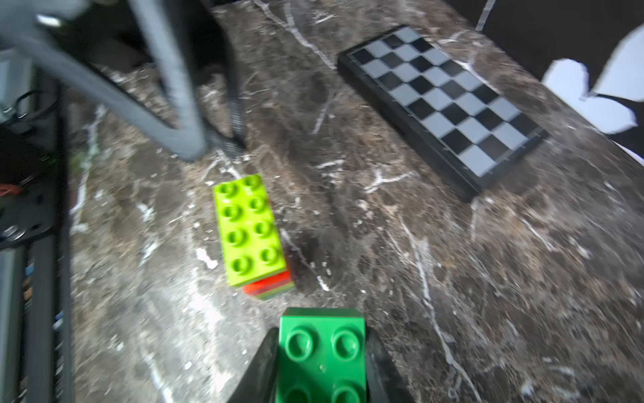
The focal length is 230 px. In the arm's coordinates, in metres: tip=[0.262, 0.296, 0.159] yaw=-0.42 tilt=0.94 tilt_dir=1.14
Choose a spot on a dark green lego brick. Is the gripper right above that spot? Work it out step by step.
Dark green lego brick: at (322, 349)
Where the gripper would land: (320, 336)
Error right in the image ≈ -0.001 m
Error up in the image ≈ -0.004 m
Image right, in the arm's axes = (cos(yaw), sin(yaw)) = (cos(-0.42), sin(-0.42)) = (0.913, -0.408)
Image up, in the arm's axes = (-sin(yaw), cos(yaw)) = (0.408, 0.913)
Move = error right * image right + error up * image up = -0.001 * (0.913, -0.408) + (-0.004) * (0.408, 0.913) = (-0.003, -0.003) m
Target = tip + move = (0.262, 0.296) + (-0.003, -0.003) = (0.259, 0.293) m
Length of the move = sqrt((-0.003)^2 + (-0.003)^2) = 0.004 m
Lined up (within 0.02 m)? 0.004 < 0.02, so yes
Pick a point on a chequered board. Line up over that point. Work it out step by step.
Chequered board: at (445, 104)
Where the gripper would land: (320, 336)
Error right in the image ≈ 0.174 m
Error up in the image ≈ 0.264 m
Image right, in the arm's axes = (cos(yaw), sin(yaw)) = (cos(-0.42), sin(-0.42)) = (0.913, -0.408)
Image up, in the arm's axes = (-sin(yaw), cos(yaw)) = (0.408, 0.913)
Move = error right * image right + error up * image up = 0.174 * (0.913, -0.408) + 0.264 * (0.408, 0.913) = (0.267, 0.170) m
Target = tip + move = (0.262, 0.296) + (0.267, 0.170) = (0.529, 0.466) m
Length of the move = sqrt(0.267^2 + 0.170^2) = 0.317 m
Lined up to begin with (within 0.02 m)? 0.317 >= 0.02, so no
